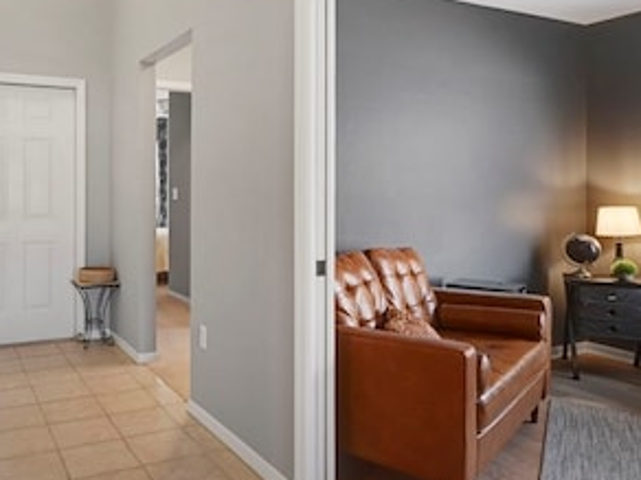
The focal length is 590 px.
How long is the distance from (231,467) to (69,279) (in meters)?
2.71

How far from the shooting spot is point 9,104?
172 inches

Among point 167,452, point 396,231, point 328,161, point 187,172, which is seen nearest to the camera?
point 328,161

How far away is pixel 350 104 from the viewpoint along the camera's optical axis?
374 centimetres

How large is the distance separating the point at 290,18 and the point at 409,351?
1384 millimetres

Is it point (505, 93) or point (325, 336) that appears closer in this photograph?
point (325, 336)

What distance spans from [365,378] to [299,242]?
634 mm

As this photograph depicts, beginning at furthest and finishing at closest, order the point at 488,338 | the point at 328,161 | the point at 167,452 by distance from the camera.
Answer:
the point at 488,338 > the point at 167,452 > the point at 328,161

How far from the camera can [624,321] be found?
4.30 metres

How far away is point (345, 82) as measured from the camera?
371 cm

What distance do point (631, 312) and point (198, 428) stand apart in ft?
9.77

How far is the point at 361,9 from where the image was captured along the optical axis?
3774 millimetres

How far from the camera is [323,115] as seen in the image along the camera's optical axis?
225 cm

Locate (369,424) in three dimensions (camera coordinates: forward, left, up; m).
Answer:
(2.50, -0.18, -0.73)

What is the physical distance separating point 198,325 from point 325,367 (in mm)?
1139

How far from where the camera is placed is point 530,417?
343cm

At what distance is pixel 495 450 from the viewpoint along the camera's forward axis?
8.59 ft

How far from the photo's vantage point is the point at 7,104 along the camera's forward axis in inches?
172

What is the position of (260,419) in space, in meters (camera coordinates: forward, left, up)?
(2.68, 0.28, -0.79)

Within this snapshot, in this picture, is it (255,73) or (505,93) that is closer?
(255,73)

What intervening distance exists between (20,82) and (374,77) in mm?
2762

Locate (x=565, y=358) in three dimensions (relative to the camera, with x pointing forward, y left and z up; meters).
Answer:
(4.74, -1.79, -0.86)

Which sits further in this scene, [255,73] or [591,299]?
[591,299]
